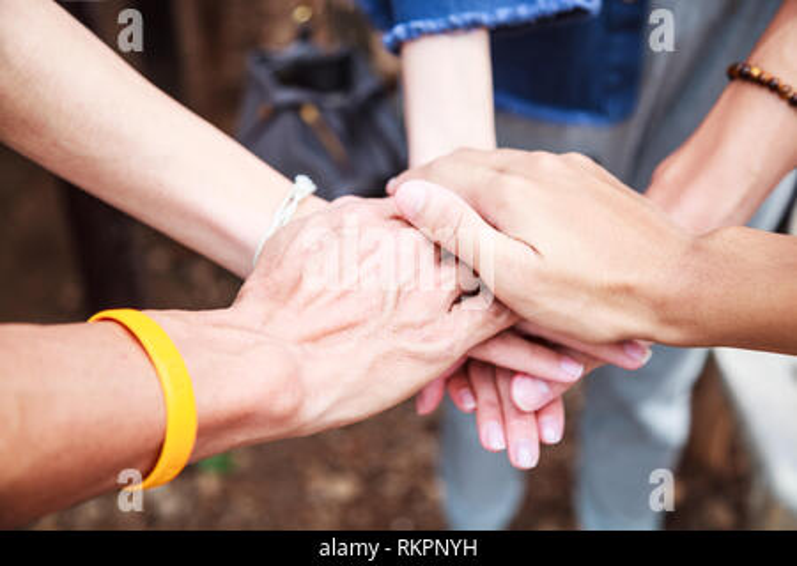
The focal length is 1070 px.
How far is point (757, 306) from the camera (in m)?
0.448
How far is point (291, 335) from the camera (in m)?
0.474
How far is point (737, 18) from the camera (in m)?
0.551
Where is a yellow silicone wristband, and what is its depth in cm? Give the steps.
Location: (170, 393)
Opposite edges: (142, 313), (181, 471)
Span in the image = sqrt((181 - 142)^2 + (471 - 313)^2) = 163 px
Real span ≈ 6.0 cm
Distance = focal length * real span / span in the image = 1070 * 6.0 / 163 = 39.4 cm
